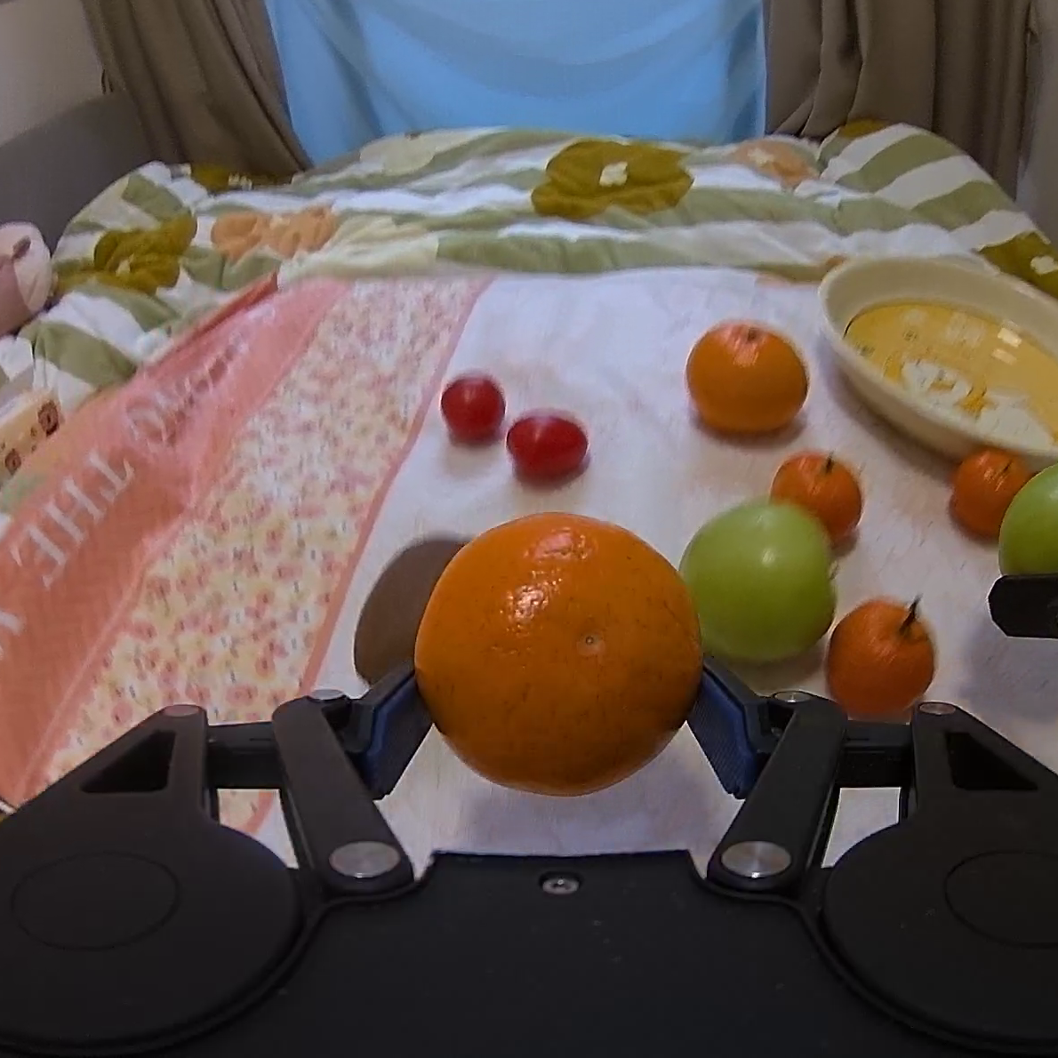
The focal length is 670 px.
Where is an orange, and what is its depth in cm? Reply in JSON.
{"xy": [559, 634], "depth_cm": 11.6}
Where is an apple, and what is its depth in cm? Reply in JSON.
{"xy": [757, 570], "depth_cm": 19.9}
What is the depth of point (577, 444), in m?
0.288
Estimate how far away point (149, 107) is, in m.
1.155
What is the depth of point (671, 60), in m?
1.236
